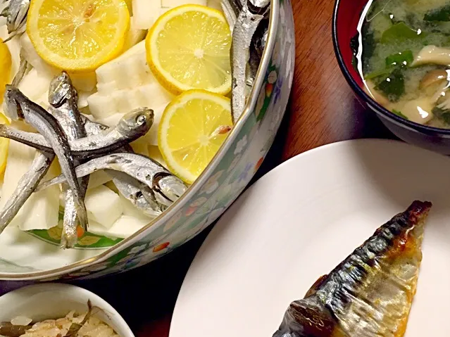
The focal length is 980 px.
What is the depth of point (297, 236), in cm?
52.8
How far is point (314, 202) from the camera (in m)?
0.53
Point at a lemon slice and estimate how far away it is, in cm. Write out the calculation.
Position in the image: (77, 23)
Edge pixels: (27, 19), (128, 27)
Size in pixels = sqrt((128 - 27)^2 + (27 - 19)^2) = 101 px
Real size: about 5.9 cm
Depth = focal length * real size / size in pixels = 980 * 5.9 / 101 = 57.2 cm
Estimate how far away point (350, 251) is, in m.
0.52
